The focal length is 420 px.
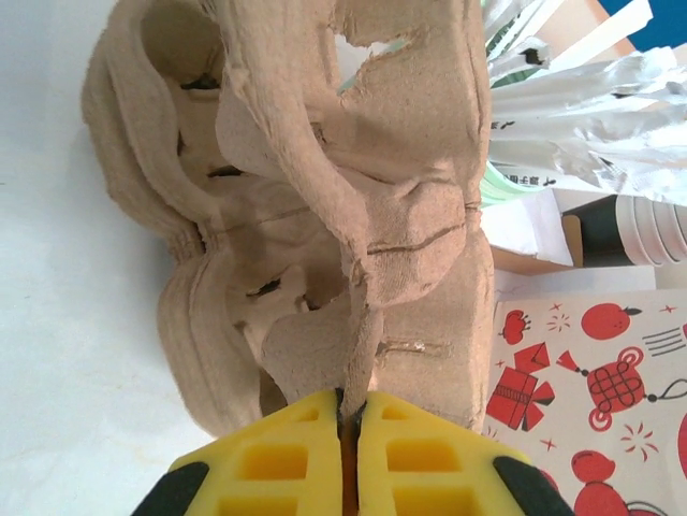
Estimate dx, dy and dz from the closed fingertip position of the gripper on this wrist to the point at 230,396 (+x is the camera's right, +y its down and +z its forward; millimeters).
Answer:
(-46, 19, 69)

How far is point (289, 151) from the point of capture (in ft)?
0.219

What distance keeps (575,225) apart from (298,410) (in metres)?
0.460

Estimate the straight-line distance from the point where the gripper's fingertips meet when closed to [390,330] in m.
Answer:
0.021

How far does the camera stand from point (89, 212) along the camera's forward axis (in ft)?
0.742

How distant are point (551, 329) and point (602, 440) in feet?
0.332

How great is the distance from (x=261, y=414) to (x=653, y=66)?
178 mm

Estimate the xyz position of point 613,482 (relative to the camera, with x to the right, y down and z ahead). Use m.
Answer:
(0.174, 0.145, 0.269)

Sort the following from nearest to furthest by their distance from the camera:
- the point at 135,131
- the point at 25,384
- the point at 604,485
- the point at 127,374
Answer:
the point at 135,131 → the point at 25,384 → the point at 127,374 → the point at 604,485

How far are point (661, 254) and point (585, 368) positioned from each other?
6.83 inches

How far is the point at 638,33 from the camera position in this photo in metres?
0.428

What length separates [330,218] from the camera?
0.247 ft

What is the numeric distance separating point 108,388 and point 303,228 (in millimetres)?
133

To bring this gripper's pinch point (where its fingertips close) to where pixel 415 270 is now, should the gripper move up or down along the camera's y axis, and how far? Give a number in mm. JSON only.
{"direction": "up", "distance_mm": 32}

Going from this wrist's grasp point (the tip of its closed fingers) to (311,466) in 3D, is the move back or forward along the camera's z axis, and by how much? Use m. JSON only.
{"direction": "back", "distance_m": 0.031}

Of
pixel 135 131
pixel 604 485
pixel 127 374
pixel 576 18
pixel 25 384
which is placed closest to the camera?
pixel 135 131

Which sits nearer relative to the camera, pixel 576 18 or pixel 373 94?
pixel 373 94

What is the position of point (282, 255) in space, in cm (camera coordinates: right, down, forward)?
(-2.7, -0.1, 18.9)

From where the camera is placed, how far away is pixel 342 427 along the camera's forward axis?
0.258ft

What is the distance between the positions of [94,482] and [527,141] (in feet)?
0.837

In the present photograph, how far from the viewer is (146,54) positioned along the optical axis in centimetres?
17.4

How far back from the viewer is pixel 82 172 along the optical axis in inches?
8.93

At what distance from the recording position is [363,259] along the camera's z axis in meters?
0.081

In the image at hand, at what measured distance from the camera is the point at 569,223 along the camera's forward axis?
1.509 feet

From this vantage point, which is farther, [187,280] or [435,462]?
[187,280]

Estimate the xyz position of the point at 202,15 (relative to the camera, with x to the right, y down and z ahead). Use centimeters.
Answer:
(-6.0, -10.2, 17.7)

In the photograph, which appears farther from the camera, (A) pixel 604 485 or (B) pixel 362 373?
(A) pixel 604 485
